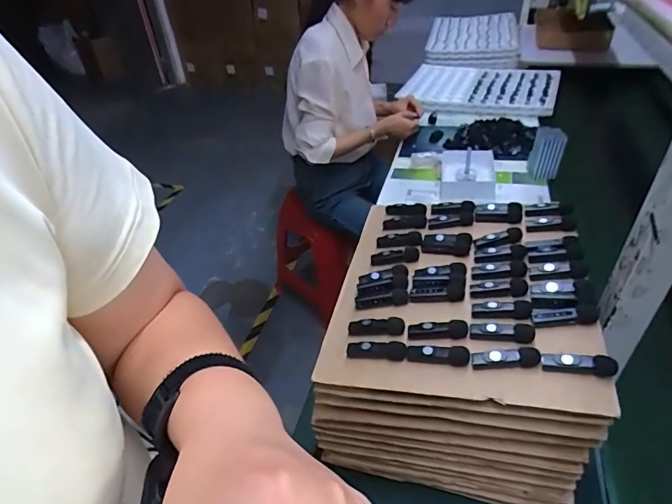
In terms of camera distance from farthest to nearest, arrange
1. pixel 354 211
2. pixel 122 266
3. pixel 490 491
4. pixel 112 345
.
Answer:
1. pixel 354 211
2. pixel 490 491
3. pixel 112 345
4. pixel 122 266

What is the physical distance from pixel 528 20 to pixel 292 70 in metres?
1.107

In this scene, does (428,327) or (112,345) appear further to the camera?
(428,327)

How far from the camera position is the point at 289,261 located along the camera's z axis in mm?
1996

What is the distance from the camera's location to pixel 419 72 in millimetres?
1792

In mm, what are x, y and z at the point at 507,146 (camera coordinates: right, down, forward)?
(477, -295, 1231)

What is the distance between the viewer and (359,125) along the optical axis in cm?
128.5

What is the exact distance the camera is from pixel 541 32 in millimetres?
1648

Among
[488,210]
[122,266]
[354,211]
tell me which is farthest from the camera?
[354,211]

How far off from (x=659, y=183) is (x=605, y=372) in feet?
0.586

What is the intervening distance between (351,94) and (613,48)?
890 millimetres

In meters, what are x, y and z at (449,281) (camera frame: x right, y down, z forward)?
(0.138, 0.037, 0.540)

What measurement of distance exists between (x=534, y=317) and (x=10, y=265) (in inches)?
18.17

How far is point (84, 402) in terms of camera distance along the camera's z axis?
0.209m

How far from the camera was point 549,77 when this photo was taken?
1433mm

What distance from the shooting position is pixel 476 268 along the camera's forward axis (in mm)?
552

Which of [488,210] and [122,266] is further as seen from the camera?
[488,210]

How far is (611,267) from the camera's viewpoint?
1.615 feet

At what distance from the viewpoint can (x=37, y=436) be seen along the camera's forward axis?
18.7 cm

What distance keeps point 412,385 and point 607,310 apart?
0.232m

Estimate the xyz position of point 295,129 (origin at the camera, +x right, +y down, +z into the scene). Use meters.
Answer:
(-0.114, -0.349, 1.254)

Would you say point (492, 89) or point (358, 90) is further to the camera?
point (492, 89)

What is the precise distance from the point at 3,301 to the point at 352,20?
1.280 m
